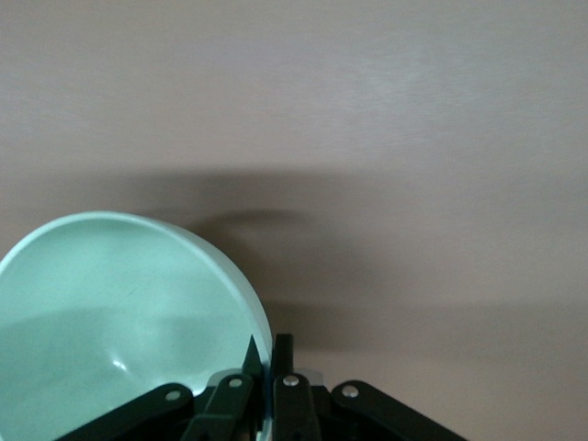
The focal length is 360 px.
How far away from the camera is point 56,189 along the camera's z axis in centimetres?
19.8

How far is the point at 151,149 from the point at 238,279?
0.091 meters

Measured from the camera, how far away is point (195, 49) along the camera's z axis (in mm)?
179

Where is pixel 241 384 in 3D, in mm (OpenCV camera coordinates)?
(-18, 53, 116)

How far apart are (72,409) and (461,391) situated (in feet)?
0.695

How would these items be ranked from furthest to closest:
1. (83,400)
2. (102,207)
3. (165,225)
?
1. (102,207)
2. (83,400)
3. (165,225)

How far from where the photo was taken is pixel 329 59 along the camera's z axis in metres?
0.176

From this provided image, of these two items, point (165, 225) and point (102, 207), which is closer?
point (165, 225)

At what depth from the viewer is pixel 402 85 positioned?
17.7cm

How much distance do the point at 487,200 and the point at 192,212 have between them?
0.520 feet

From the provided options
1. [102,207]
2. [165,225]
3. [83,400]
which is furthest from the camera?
[102,207]

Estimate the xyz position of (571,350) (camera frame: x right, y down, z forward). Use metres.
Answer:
(0.157, 0.073, 0.201)

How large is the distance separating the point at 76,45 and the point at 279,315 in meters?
0.180

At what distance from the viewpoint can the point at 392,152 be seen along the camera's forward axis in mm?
184

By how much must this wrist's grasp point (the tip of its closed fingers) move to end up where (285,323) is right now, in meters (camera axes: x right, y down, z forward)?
(0.004, -0.001, 0.043)

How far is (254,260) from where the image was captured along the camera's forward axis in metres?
0.200

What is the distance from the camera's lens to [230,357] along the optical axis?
0.186m

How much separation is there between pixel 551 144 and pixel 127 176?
8.79 inches

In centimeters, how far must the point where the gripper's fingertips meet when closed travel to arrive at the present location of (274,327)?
4.4

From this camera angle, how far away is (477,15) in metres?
0.168

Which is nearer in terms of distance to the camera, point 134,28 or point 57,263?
point 57,263

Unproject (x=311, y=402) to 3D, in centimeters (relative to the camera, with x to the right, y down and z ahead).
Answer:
(0.5, 5.3, 10.4)

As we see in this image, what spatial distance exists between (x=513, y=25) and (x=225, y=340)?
0.211 metres

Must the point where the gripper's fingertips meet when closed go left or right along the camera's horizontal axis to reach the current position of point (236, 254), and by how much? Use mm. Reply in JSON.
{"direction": "left", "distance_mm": 23}

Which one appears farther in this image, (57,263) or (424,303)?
(424,303)

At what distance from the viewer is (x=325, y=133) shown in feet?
0.603

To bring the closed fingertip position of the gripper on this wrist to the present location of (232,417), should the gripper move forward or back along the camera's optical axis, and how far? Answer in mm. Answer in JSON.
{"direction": "back", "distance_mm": 71}
